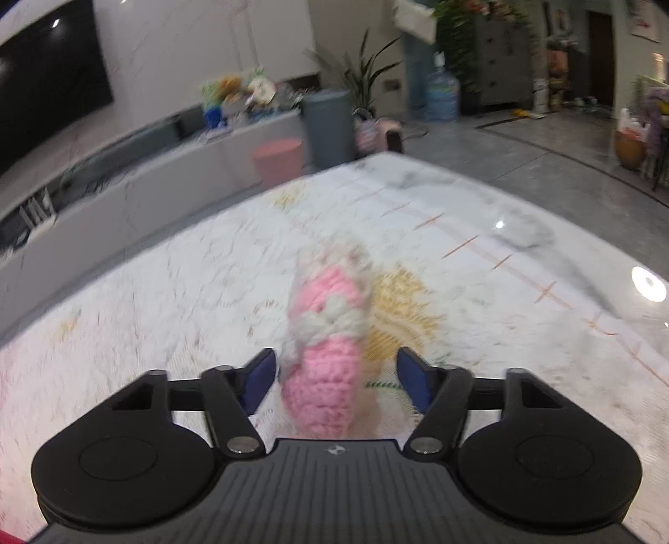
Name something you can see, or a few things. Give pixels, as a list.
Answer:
- white patterned table cover (167, 293)

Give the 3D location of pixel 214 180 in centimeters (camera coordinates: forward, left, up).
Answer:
(134.6, 57.4, 47.9)

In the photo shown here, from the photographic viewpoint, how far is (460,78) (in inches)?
76.04

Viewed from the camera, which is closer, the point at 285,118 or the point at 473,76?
the point at 285,118

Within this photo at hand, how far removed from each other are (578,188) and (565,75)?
3.450m

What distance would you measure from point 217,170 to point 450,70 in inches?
74.73

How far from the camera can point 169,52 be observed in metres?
1.065

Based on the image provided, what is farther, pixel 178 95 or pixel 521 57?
pixel 521 57

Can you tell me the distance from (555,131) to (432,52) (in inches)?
45.47

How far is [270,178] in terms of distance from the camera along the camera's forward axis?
1189 millimetres

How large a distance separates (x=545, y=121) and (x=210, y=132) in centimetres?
271.8

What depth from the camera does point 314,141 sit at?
140.4cm

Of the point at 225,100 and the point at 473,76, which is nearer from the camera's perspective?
the point at 225,100

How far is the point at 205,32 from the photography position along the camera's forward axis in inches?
43.41

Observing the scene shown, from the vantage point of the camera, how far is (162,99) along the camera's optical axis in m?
1.185

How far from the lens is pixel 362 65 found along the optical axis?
148.5 cm

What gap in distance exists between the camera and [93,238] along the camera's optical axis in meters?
1.115

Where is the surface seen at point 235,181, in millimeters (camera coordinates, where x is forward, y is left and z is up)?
(1410, 486, 485)
